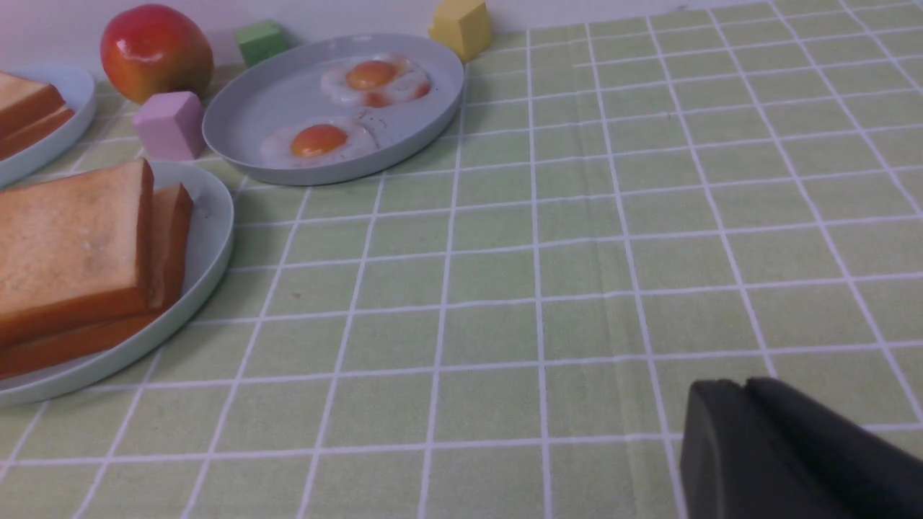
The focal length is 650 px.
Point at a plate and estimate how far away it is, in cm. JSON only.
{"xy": [274, 98], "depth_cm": 50.6}
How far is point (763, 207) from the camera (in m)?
0.35
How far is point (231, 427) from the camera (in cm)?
29.1
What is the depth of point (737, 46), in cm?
47.5
